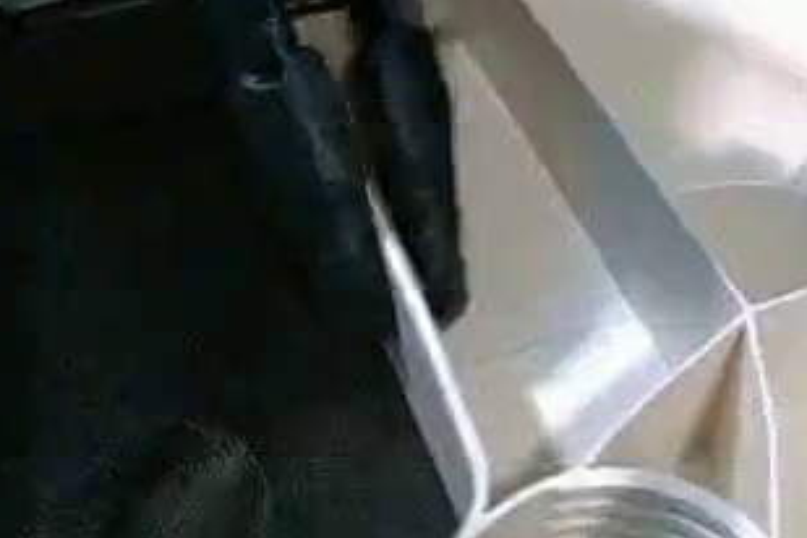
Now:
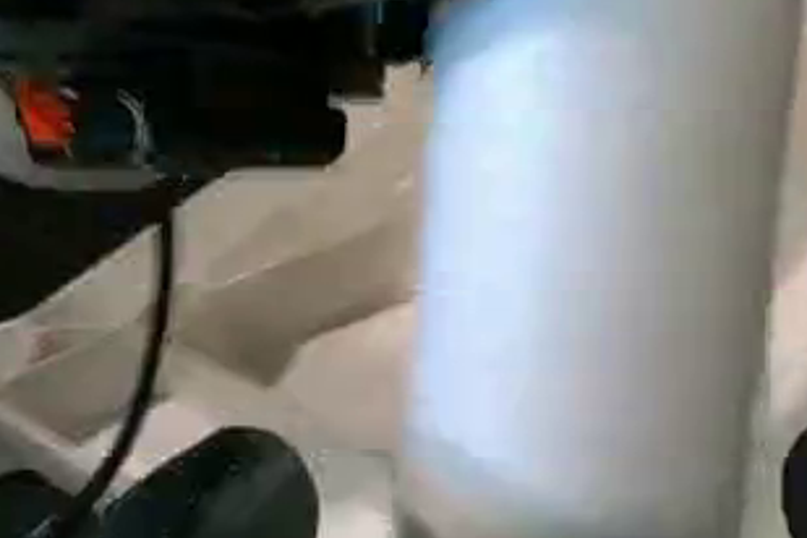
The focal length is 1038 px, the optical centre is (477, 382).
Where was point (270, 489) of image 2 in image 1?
on the gripper
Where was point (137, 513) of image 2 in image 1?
on the gripper
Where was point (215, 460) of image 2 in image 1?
on the gripper
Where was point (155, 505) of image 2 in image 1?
on the gripper
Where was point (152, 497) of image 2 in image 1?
on the gripper
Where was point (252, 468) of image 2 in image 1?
on the gripper
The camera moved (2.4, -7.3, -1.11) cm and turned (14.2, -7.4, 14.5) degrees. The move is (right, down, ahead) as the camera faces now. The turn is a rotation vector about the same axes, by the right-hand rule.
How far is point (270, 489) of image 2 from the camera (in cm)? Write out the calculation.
Same point in image 1: it moves with the camera, so can't triangulate
Depth ~ 9.2 cm
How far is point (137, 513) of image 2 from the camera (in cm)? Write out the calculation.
Same point in image 1: it moves with the camera, so can't triangulate
Depth ~ 8.3 cm
